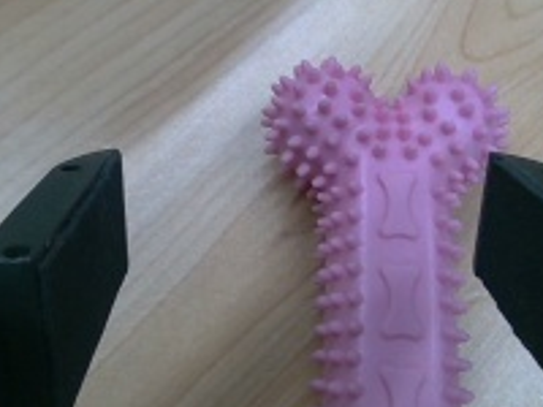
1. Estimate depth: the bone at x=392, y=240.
12.6 cm or so.
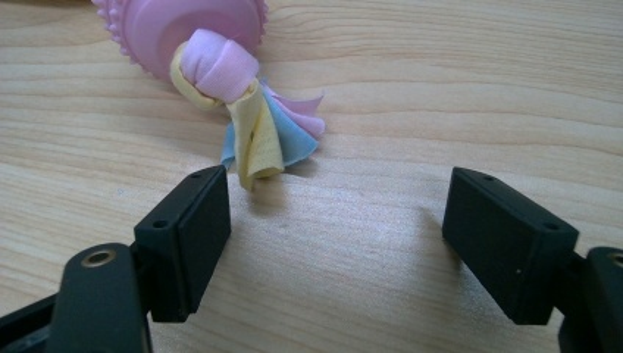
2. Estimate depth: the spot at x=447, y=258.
9.9 cm or so.
